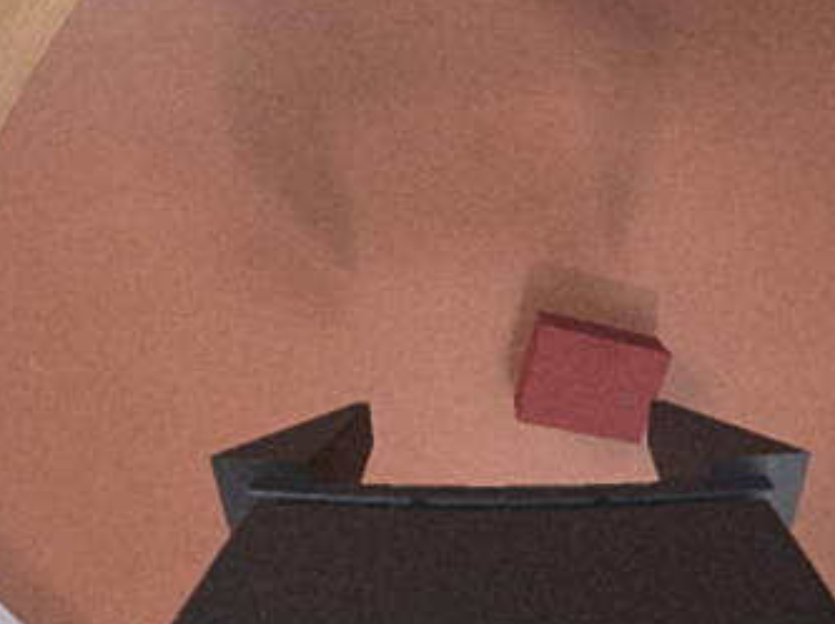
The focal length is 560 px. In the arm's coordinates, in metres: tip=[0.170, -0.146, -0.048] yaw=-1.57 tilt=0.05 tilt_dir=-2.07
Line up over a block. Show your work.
Block: at (590, 379)
Going straight down, the gripper lands at: (504, 364)
Offset right in the picture ~ 0.028 m
Offset up in the picture ~ 0.001 m
Picture right, in the arm's axes = (cos(yaw), sin(yaw)) = (cos(-1.57), sin(-1.57)) = (0.001, -1.000)
Picture up, in the arm's axes = (-sin(yaw), cos(yaw)) = (1.000, 0.001)
Move = offset right * picture right + offset up * picture up = 0.028 * (0.001, -1.000) + 0.001 * (1.000, 0.001) = (0.001, -0.028) m
Target = tip + move = (0.170, -0.146) + (0.001, -0.028) = (0.171, -0.174) m
Distance to move = sqrt(0.001**2 + (-0.028)**2) = 0.028 m
Lined up before the move (within 0.02 m)? 0.028 >= 0.02, so no
